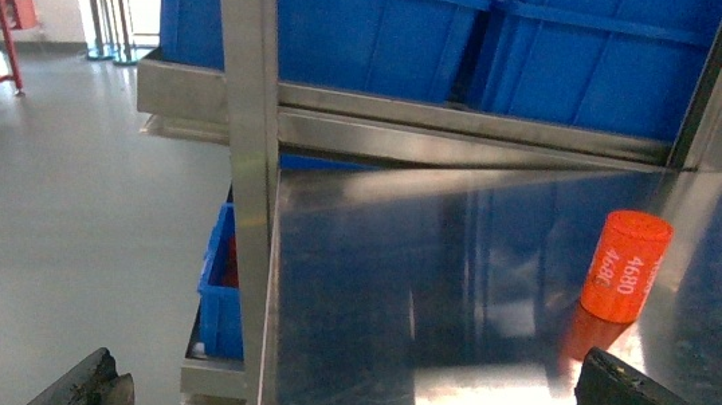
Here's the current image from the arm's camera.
<question>Please tell me how long the bright orange round plastic capacitor at pixel (634, 243) is. I need it in cm. Number only.</question>
<answer>9.0</answer>
